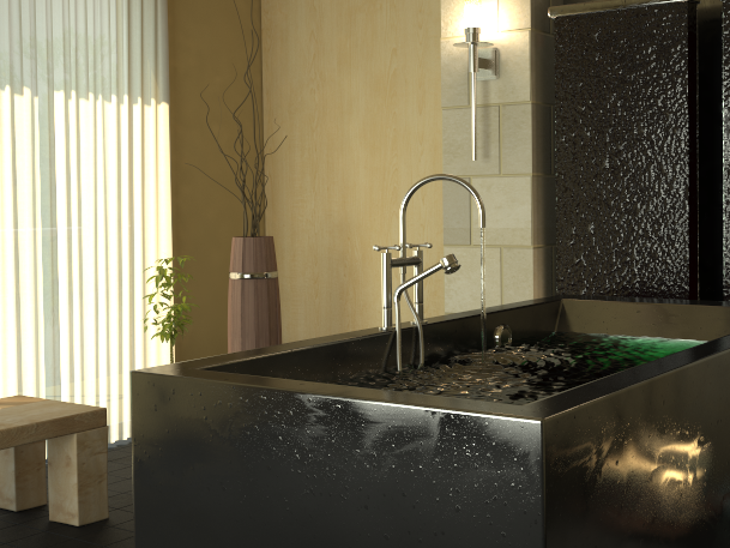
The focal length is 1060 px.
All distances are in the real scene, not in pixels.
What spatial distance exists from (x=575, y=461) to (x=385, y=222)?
3528 millimetres

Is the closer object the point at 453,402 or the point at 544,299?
the point at 453,402

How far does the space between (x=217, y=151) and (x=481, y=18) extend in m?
1.75

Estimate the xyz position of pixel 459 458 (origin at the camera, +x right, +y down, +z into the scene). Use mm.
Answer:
(173, 336, 1940)

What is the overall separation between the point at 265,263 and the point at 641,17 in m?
1.93

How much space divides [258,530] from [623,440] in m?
0.78

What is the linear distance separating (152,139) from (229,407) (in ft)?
10.4

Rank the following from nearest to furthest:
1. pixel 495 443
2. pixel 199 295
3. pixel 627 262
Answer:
pixel 495 443 < pixel 627 262 < pixel 199 295

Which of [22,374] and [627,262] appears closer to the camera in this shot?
[627,262]

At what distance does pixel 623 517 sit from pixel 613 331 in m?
1.74

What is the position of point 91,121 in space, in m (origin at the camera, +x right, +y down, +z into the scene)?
(-1.24, -0.70, 4.94)

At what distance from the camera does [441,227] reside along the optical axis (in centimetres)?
518

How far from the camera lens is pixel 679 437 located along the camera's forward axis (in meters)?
2.34

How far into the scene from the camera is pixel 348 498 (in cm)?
211

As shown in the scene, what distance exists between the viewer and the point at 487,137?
4615mm

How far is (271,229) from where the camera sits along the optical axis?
5.87m

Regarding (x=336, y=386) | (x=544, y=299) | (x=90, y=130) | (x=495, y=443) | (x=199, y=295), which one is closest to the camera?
(x=495, y=443)

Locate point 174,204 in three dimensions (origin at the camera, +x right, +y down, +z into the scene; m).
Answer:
(-0.95, -0.35, 5.39)

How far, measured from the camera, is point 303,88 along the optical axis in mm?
5667

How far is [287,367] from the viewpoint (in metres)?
2.76

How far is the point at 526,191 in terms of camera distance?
4.51m

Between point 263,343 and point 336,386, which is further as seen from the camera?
point 263,343

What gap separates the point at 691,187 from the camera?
4.10 m
